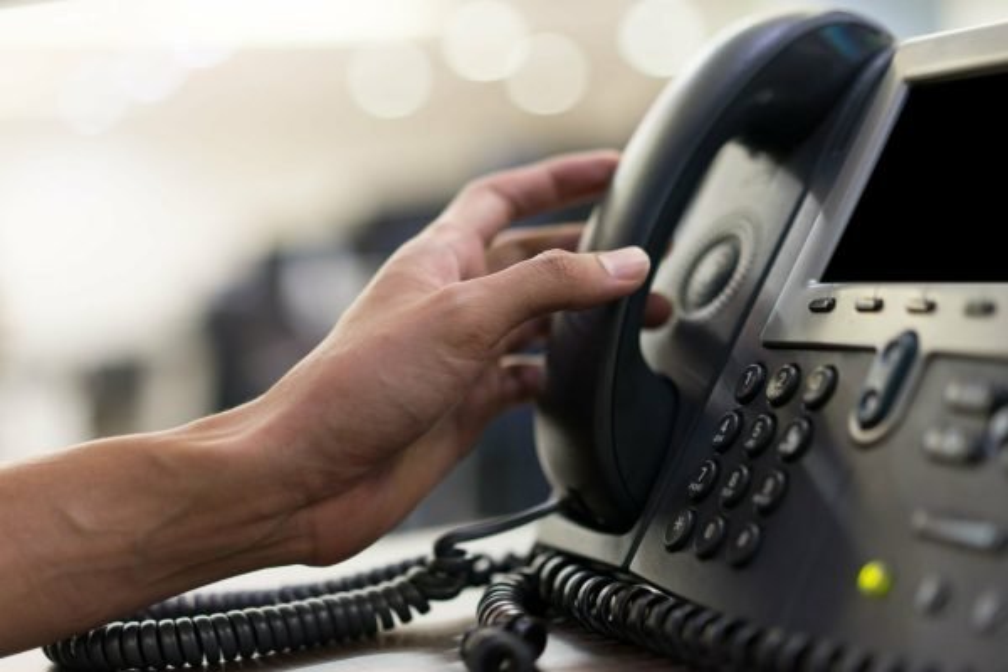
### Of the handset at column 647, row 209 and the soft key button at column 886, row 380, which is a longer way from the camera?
The handset.

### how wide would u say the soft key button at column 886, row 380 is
12mm.

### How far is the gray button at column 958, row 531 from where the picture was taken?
630mm.

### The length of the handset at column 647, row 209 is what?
208mm.

